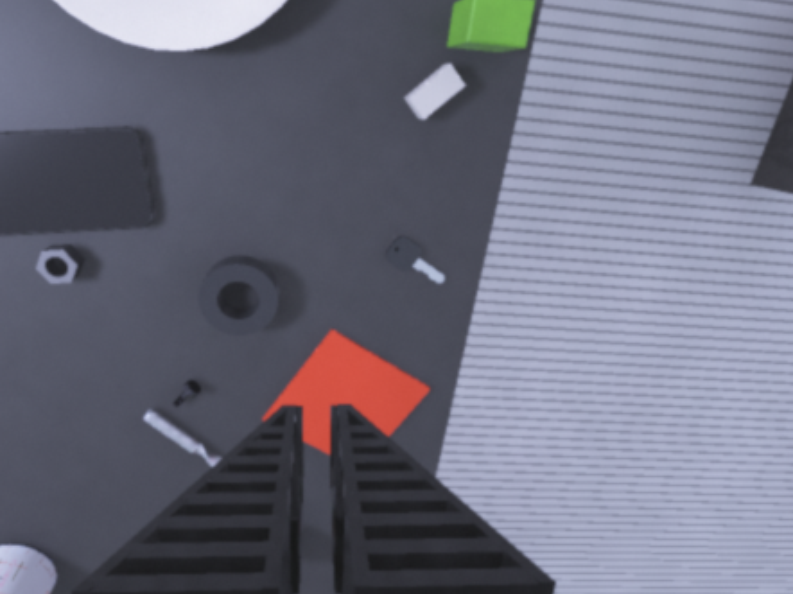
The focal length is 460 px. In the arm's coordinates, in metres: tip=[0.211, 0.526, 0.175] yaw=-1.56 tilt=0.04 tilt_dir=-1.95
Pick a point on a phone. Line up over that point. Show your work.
Phone: pixel (38, 182)
Going straight down, the gripper lands at: (303, 194)
Offset right in the picture ≈ -0.185 m
Offset up in the picture ≈ 0.011 m
Picture right, in the arm's axes = (cos(yaw), sin(yaw)) = (cos(-1.56), sin(-1.56)) = (0.011, -1.000)
Picture up, in the arm's axes = (-sin(yaw), cos(yaw)) = (1.000, 0.011)
Move = offset right × picture right + offset up × picture up = -0.185 × (0.011, -1.000) + 0.011 × (1.000, 0.011) = (0.009, 0.185) m
New position = tip + move = (0.211, 0.526) + (0.009, 0.185) = (0.220, 0.711) m
Distance to move = √(0.009² + 0.185²) = 0.185 m
Lined up to begin with (within 0.02 m)? 0.185 ≥ 0.02, so no
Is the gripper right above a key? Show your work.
Key: pixel (409, 257)
Going straight down, the gripper lands at: (303, 194)
Offset right in the picture ≈ 0.083 m
Offset up in the picture ≈ -0.050 m
Picture right, in the arm's axes = (cos(yaw), sin(yaw)) = (cos(-1.56), sin(-1.56)) = (0.011, -1.000)
Picture up, in the arm's axes = (-sin(yaw), cos(yaw)) = (1.000, 0.011)
Move = offset right × picture right + offset up × picture up = 0.083 × (0.011, -1.000) + (-0.050) × (1.000, 0.011) = (-0.049, -0.084) m
New position = tip + move = (0.211, 0.526) + (-0.049, -0.084) = (0.162, 0.442) m
Distance to move = √((-0.049)² + (-0.084)²) = 0.097 m
Lined up (within 0.02 m)? 0.097 ≥ 0.02, so no
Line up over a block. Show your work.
Block: pixel (435, 90)
Going straight down, the gripper lands at: (303, 194)
Offset right in the picture ≈ 0.090 m
Offset up in the picture ≈ 0.075 m
Picture right, in the arm's axes = (cos(yaw), sin(yaw)) = (cos(-1.56), sin(-1.56)) = (0.011, -1.000)
Picture up, in the arm's axes = (-sin(yaw), cos(yaw)) = (1.000, 0.011)
Move = offset right × picture right + offset up × picture up = 0.090 × (0.011, -1.000) + 0.075 × (1.000, 0.011) = (0.076, -0.089) m
New position = tip + move = (0.211, 0.526) + (0.076, -0.089) = (0.287, 0.437) m
Distance to move = √(0.076² + (-0.089)²) = 0.117 m
Lined up to begin with (within 0.02 m)? 0.117 ≥ 0.02, so no
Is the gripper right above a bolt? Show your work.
Bolt: pixel (187, 392)
Going straight down, the gripper lands at: (303, 194)
Offset right in the picture ≈ -0.097 m
Offset up in the picture ≈ -0.163 m
Picture right, in the arm's axes = (cos(yaw), sin(yaw)) = (cos(-1.56), sin(-1.56)) = (0.011, -1.000)
Picture up, in the arm's axes = (-sin(yaw), cos(yaw)) = (1.000, 0.011)
Move = offset right × picture right + offset up × picture up = -0.097 × (0.011, -1.000) + (-0.163) × (1.000, 0.011) = (-0.164, 0.095) m
New position = tip + move = (0.211, 0.526) + (-0.164, 0.095) = (0.047, 0.621) m
Distance to move = √((-0.164)² + 0.095²) = 0.190 m
Lined up (within 0.02 m)? 0.190 ≥ 0.02, so no
